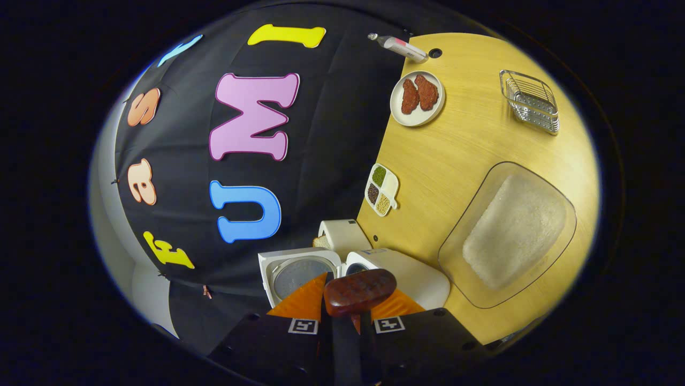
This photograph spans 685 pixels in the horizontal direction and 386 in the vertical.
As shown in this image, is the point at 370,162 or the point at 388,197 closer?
the point at 388,197

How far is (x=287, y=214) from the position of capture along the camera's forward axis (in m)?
0.698

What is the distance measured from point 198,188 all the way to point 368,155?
72.2cm

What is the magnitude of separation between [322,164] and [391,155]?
261 mm

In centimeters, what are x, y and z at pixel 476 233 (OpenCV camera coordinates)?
(24.3, 7.5, 24.3)

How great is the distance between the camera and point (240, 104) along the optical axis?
432 mm

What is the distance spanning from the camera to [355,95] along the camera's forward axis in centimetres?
54.9

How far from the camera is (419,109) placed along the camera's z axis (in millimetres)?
401

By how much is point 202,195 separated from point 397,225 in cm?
74.8

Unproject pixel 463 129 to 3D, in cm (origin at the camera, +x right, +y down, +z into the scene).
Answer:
(26.6, -17.2, 29.1)

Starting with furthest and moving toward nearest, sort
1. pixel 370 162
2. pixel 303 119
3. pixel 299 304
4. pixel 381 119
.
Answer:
1. pixel 370 162
2. pixel 381 119
3. pixel 303 119
4. pixel 299 304

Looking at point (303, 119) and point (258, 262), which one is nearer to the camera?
point (303, 119)

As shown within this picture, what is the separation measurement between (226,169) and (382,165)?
574 millimetres

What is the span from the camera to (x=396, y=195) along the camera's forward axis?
53.5 cm

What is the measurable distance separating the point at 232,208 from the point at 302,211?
0.302 m

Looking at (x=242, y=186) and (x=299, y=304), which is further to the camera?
(x=242, y=186)

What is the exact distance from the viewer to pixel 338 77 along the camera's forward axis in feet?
1.622

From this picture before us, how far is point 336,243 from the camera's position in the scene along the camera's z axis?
22.41 inches

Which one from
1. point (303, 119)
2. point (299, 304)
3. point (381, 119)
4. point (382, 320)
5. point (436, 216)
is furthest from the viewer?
point (381, 119)

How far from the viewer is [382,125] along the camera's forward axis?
643 millimetres

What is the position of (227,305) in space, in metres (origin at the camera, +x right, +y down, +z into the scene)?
(-0.651, 0.678, 0.598)

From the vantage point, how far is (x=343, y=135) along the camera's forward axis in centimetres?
61.8

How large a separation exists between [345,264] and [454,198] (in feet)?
1.126
